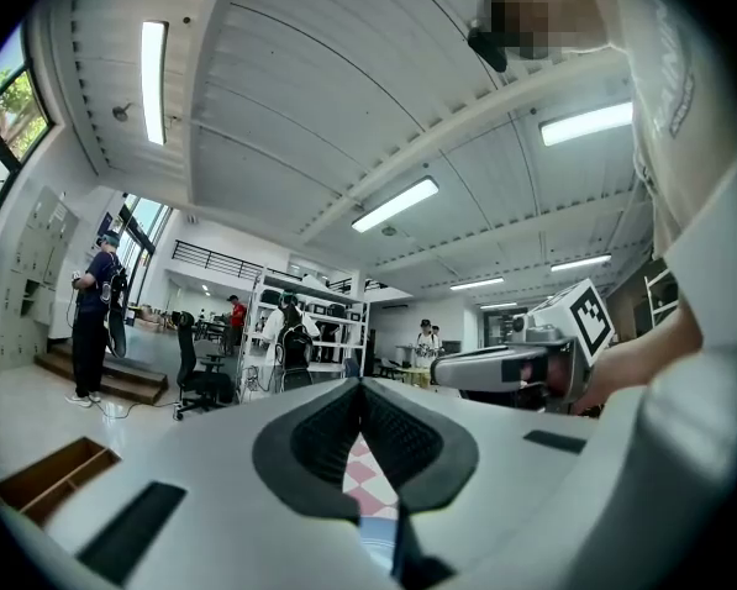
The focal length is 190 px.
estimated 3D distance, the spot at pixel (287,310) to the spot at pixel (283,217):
1.87 m.
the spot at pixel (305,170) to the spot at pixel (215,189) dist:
1.49 m.
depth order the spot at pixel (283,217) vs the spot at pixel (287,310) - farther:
The spot at pixel (283,217).
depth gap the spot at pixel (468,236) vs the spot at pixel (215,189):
0.91 m.
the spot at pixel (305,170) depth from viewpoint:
1.83 m.
